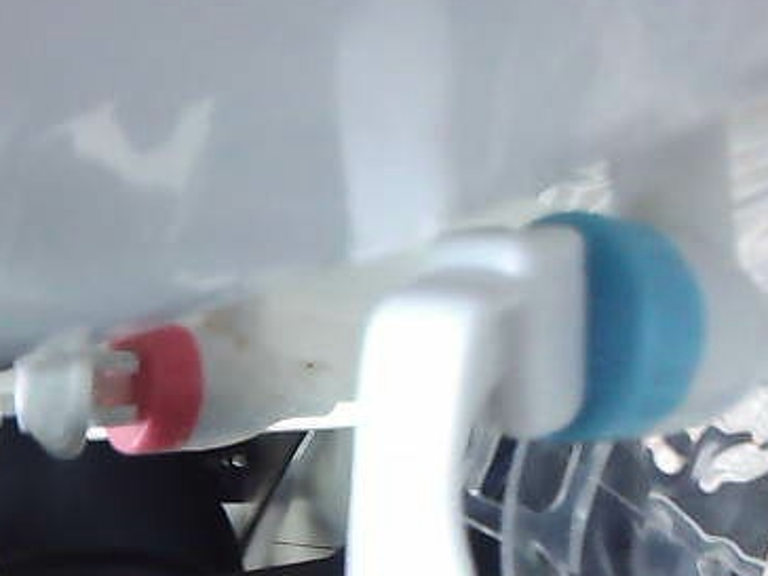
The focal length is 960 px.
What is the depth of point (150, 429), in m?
0.179
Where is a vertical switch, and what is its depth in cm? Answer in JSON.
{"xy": [418, 562], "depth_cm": 8.4}
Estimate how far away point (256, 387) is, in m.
0.197
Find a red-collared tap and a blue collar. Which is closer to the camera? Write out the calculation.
Red-collared tap: at (157, 389), depth ≈ 17.9 cm
Blue collar: at (623, 328), depth ≈ 9.5 cm
Depths: 9.5 < 17.9
Closer: blue collar
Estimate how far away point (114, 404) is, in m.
0.176
